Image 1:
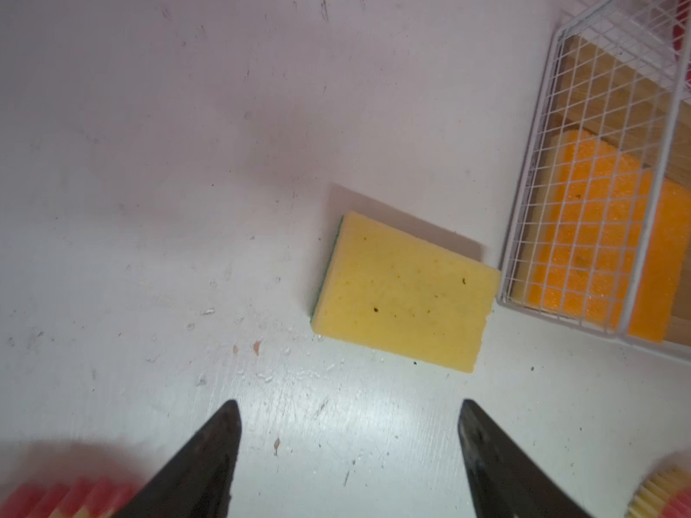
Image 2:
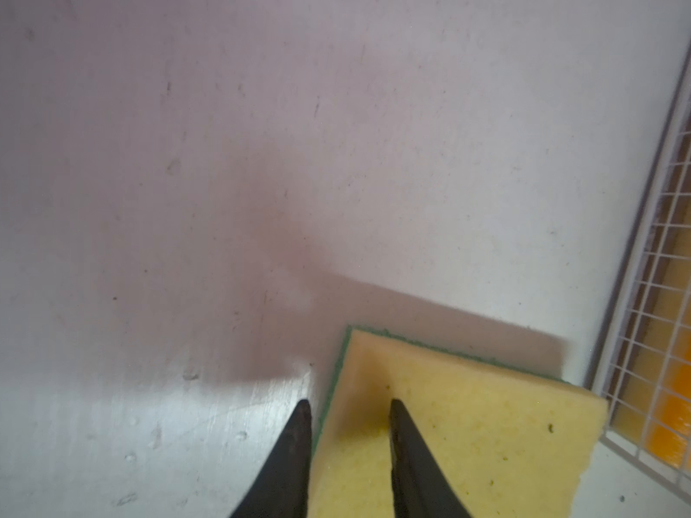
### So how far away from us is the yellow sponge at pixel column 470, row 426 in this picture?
10.5 cm

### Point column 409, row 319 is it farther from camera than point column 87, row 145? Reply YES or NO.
YES

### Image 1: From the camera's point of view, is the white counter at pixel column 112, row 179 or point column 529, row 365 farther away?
Point column 529, row 365

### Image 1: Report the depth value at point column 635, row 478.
28.9 cm

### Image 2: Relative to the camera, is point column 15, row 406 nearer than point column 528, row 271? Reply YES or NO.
YES

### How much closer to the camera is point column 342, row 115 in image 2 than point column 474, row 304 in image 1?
9.6 cm

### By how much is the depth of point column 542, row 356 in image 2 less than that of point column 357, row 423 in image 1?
6.7 cm

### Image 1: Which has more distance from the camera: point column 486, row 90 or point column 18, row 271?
Point column 486, row 90

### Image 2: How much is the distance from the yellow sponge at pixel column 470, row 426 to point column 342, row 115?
11.3 cm

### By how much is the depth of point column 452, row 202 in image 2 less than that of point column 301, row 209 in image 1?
6.7 cm

